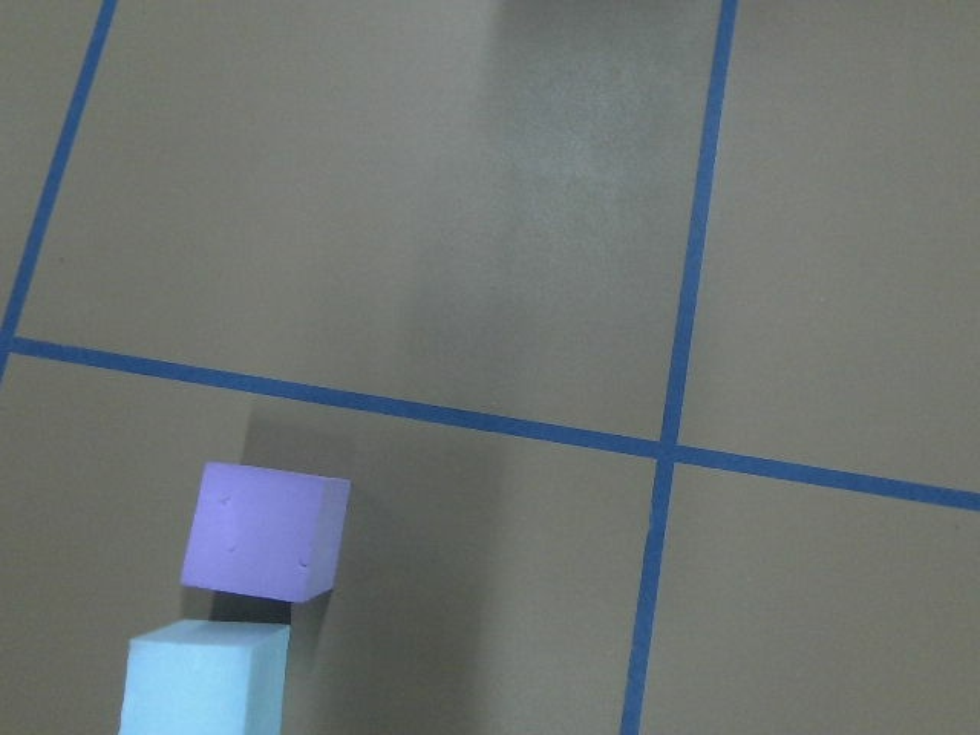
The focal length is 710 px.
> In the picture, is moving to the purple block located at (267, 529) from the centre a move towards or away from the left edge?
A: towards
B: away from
A
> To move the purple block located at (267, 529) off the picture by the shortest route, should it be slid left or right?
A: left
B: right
A
